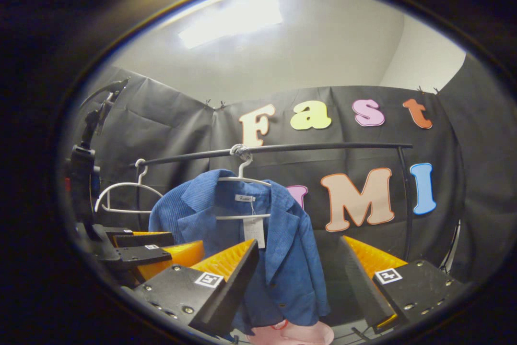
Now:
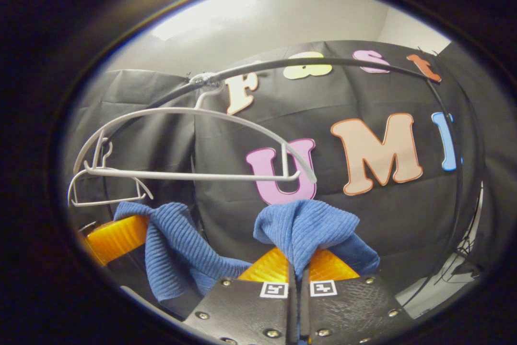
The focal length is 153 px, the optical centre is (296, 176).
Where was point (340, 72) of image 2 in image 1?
[337, 126]
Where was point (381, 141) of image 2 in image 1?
[359, 192]
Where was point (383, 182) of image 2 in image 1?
[358, 224]
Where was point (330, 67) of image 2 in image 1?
[329, 120]
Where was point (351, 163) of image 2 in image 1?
[334, 208]
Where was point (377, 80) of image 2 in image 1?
[368, 134]
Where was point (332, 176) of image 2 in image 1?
[318, 216]
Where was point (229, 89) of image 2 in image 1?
[243, 127]
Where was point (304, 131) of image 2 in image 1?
[300, 179]
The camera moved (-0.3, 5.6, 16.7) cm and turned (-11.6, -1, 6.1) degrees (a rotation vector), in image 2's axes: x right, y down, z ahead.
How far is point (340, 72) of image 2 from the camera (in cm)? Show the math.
Same point in image 1: (337, 126)
Lens distortion: too large to triangulate
Depth by eye ≈ 52.0 cm
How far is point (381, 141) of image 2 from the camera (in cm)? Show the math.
Same point in image 1: (359, 192)
Lens distortion: too large to triangulate
Depth by eye ≈ 46.8 cm
